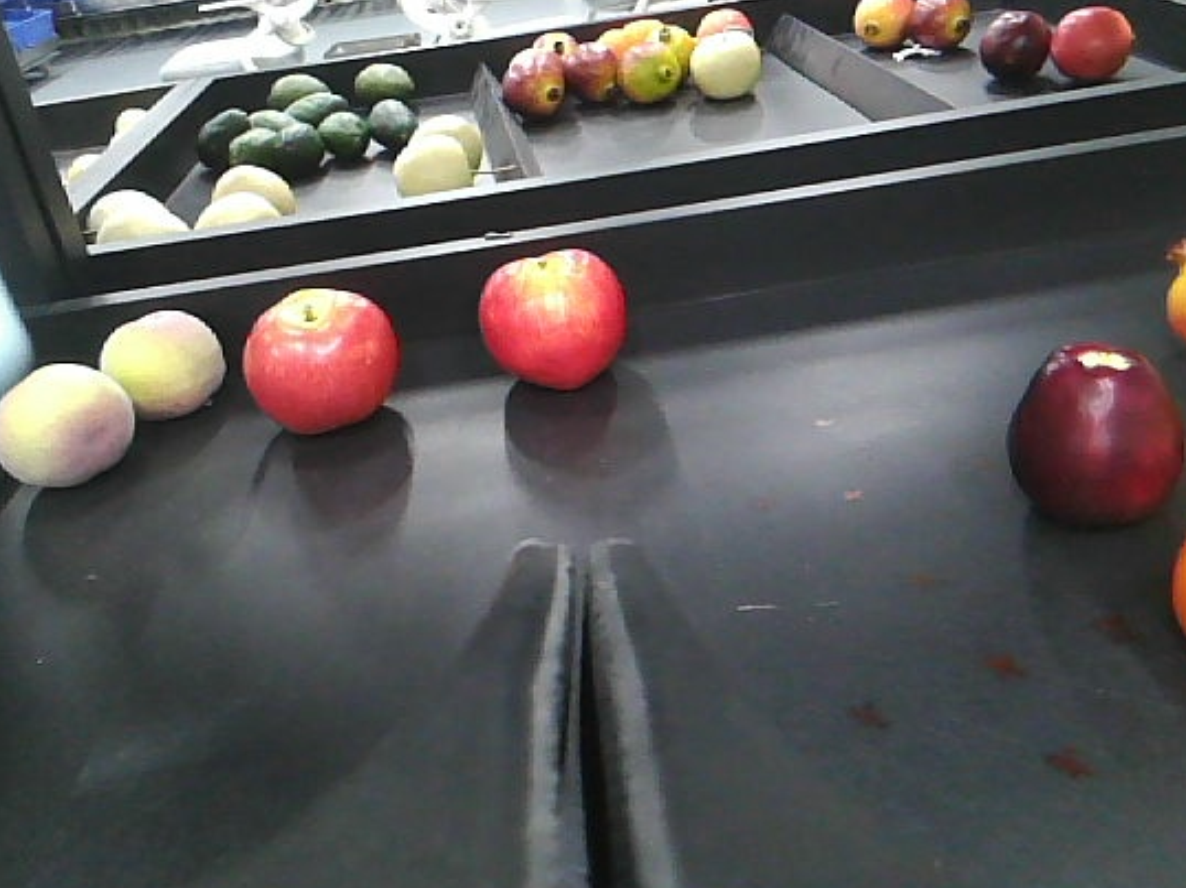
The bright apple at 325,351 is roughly 10.0 cm across.
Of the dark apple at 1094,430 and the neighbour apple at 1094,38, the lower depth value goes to the dark apple.
